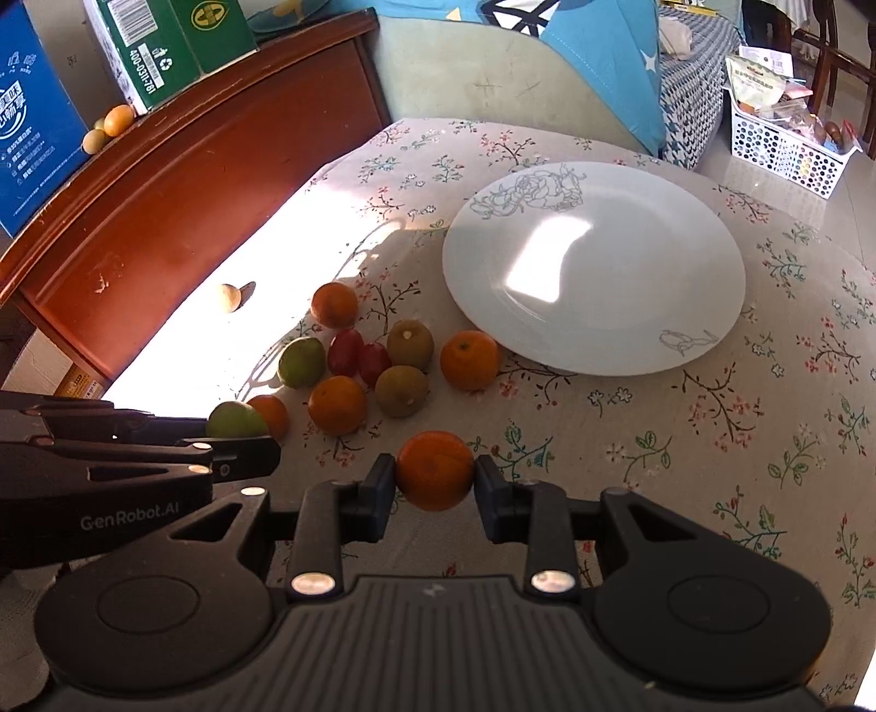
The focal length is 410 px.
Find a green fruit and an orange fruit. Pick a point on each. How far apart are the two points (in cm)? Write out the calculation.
Green fruit: pixel (302, 362), depth ≈ 24.0 cm
Orange fruit: pixel (433, 465), depth ≈ 12.9 cm
Gap in the image plane ≈ 8.6 cm
Depth gap = 24.0 - 12.9 = 11.1 cm
Distance = √(gap in the image plane² + depth gap²) = √(8.6² + 11.1²) = 14.0 cm
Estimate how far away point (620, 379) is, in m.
0.20
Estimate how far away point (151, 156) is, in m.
0.26
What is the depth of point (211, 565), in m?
0.06
